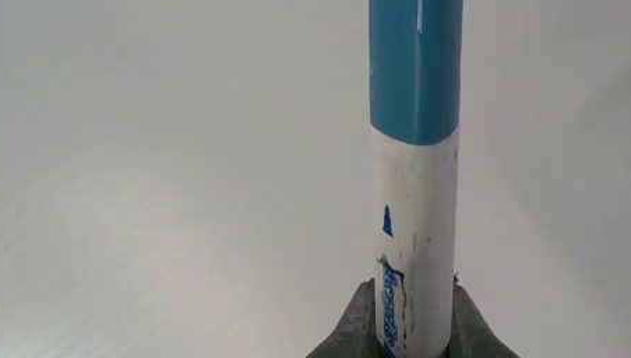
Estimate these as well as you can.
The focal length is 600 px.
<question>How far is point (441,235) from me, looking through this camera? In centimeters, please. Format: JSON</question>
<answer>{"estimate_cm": 8.5}</answer>
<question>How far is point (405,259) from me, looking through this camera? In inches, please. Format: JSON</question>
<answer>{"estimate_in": 3.4}</answer>
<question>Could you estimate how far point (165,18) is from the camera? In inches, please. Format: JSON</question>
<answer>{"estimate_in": 9.1}</answer>
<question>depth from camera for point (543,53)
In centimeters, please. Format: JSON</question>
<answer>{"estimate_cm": 20.5}</answer>
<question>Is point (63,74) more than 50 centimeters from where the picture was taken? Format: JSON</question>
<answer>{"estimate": false}</answer>
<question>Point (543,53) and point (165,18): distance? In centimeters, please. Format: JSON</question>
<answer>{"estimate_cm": 13.6}</answer>
